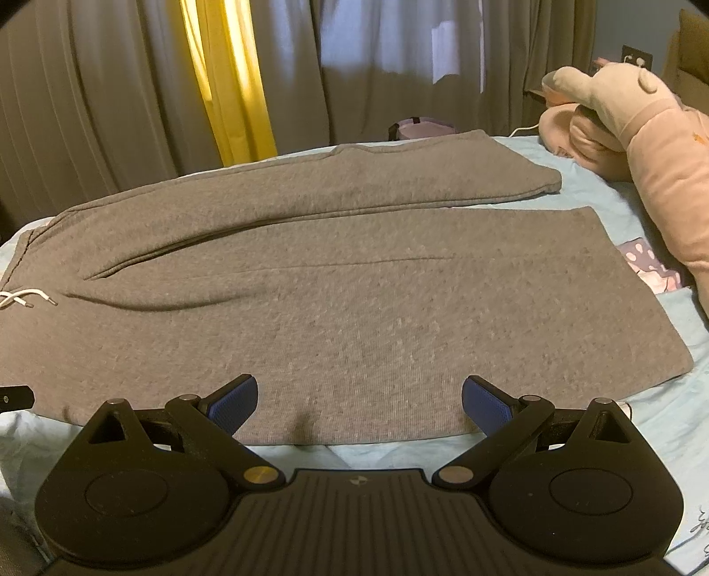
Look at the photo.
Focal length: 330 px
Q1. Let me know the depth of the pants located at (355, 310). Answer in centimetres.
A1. Roughly 27.3 centimetres.

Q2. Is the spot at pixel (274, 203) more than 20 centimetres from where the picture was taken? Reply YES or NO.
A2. YES.

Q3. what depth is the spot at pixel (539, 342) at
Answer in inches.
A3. Roughly 9.3 inches.

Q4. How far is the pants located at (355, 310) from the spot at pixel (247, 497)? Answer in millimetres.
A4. Roughly 226 millimetres.

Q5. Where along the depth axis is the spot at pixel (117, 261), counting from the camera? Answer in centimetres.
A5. Roughly 31.5 centimetres.

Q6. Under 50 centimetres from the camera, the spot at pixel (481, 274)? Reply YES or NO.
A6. YES.

